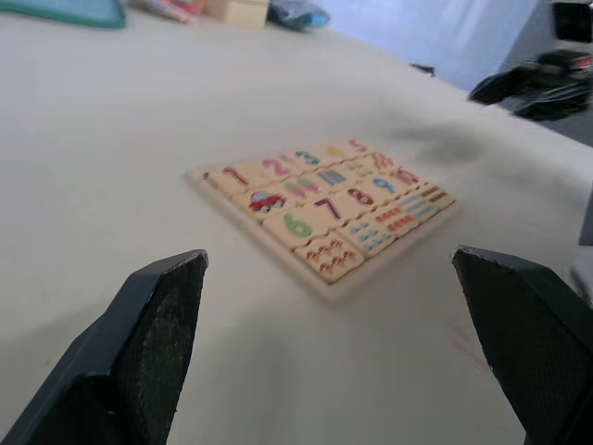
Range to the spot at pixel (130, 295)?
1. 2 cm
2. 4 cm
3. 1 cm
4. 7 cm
4
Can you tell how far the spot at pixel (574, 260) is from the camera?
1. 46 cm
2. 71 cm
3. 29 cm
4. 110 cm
3
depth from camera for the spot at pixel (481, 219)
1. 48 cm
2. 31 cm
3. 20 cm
2
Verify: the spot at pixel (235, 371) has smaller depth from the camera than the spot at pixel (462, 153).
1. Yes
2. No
1
